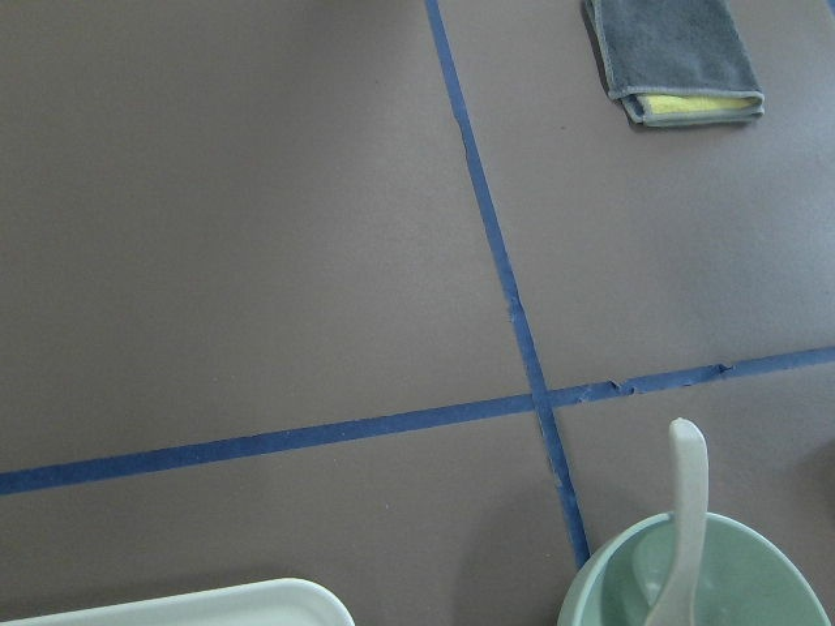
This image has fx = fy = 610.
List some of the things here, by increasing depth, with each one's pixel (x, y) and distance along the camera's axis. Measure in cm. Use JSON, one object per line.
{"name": "white spoon", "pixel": [675, 604], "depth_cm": 28.5}
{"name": "light green cup", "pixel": [745, 579], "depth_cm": 29.3}
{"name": "folded gray cloth", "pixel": [669, 63], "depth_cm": 45.8}

